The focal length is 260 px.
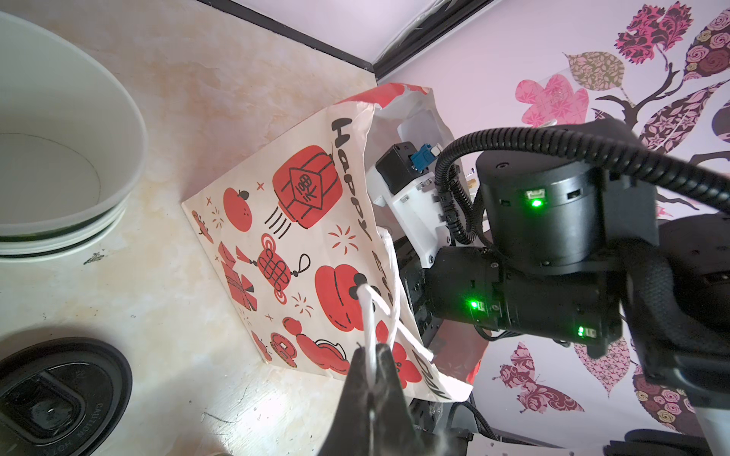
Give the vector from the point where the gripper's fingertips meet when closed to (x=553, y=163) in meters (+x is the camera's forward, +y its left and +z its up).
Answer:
(0.018, -0.082, 0.073)

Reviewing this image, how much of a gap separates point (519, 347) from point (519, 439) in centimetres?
25.0

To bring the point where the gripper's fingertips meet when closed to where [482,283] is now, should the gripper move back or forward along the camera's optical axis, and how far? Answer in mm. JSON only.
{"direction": "forward", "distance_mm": 77}

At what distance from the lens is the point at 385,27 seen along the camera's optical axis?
60.0 centimetres

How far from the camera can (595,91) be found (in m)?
0.48

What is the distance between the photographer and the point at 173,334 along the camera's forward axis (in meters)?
0.26

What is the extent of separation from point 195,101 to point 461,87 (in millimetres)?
554

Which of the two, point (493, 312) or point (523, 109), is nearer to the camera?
point (493, 312)

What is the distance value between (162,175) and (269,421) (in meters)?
0.30

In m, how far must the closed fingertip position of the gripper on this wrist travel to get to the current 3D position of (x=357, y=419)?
0.03

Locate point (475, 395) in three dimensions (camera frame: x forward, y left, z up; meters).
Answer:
(0.736, -0.306, -0.483)

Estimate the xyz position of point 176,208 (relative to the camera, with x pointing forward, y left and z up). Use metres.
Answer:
(0.283, 0.214, 0.009)

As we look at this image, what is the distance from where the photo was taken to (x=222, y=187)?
0.23 m

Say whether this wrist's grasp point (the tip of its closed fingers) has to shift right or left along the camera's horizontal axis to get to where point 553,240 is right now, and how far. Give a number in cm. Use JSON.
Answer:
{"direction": "right", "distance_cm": 9.0}

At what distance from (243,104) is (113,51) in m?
0.13

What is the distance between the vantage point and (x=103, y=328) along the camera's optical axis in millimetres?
225

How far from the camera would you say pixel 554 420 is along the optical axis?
622mm

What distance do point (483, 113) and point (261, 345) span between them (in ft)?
2.02

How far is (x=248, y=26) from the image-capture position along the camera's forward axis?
399 mm

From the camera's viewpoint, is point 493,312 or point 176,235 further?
point 176,235

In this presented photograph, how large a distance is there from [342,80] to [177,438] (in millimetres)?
585

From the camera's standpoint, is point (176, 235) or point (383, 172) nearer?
point (383, 172)

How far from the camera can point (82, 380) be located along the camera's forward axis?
0.19 meters

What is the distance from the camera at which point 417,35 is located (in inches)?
25.00

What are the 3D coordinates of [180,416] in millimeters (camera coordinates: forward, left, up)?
(254, 187, -186)

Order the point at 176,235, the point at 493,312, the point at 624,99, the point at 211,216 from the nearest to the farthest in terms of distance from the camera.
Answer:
the point at 493,312 → the point at 211,216 → the point at 176,235 → the point at 624,99

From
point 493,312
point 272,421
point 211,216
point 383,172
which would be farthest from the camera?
point 272,421
